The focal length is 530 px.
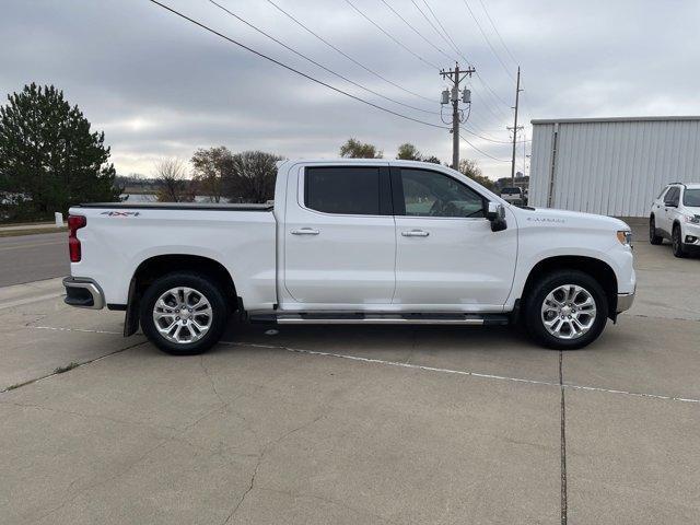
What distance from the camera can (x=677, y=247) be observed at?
12422 millimetres

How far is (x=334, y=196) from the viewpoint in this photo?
5398 mm

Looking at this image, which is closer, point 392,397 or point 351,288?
point 392,397

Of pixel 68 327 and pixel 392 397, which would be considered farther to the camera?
pixel 68 327

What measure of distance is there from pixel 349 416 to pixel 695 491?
7.06ft

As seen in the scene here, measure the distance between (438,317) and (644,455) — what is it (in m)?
2.32

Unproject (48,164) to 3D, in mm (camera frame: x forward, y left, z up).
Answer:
(42812, 24212, 7865)

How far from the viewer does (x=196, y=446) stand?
348 centimetres

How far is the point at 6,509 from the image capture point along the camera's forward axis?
111 inches

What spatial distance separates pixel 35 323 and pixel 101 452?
4.30 metres

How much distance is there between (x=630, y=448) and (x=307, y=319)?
9.72ft

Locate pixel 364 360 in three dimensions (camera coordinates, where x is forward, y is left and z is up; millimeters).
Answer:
(5188, -144, -953)

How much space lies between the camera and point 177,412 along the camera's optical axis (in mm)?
4000

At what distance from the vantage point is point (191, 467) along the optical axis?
323 centimetres

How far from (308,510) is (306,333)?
11.3 feet

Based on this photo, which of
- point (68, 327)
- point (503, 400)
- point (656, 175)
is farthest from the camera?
point (656, 175)

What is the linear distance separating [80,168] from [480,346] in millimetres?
45541

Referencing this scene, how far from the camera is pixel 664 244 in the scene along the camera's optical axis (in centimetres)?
1540

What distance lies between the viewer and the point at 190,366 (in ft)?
16.5

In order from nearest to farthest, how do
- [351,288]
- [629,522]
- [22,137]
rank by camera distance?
1. [629,522]
2. [351,288]
3. [22,137]

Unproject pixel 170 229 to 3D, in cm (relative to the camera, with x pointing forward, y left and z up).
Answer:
(515, 174, 32)

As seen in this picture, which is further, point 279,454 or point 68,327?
point 68,327

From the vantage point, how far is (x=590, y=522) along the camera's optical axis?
2695 mm
